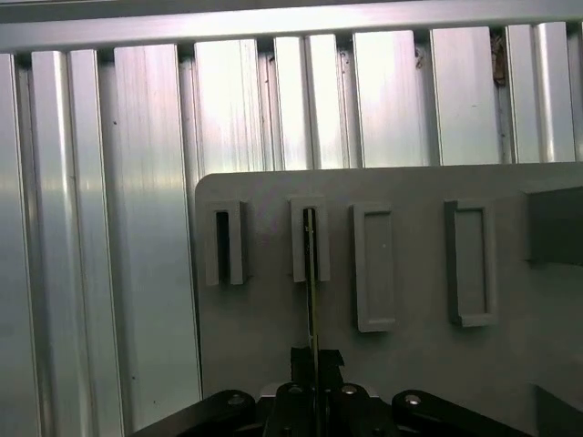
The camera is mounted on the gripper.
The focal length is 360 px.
**Question:** Compute the depth of the ribbed metal desk seen at (138, 182) in camera coordinates. Use cm.
**Answer:** 17.8 centimeters.

**Question:** Compute the depth of the grey holder tray seen at (256, 346) in camera coordinates. Use cm.
**Answer:** 17.1 centimeters.

**Question:** Compute the depth of the spot at pixel (379, 360) in camera coordinates. Use cm.
**Answer:** 17.3 centimeters.

**Question:** Compute the depth of the spot at pixel (66, 197) in camera coordinates. Use cm.
**Answer:** 17.7 centimeters.

**Question:** Compute the depth of the spot at pixel (472, 25) in camera coordinates. Use cm.
**Answer:** 18.4 centimeters.

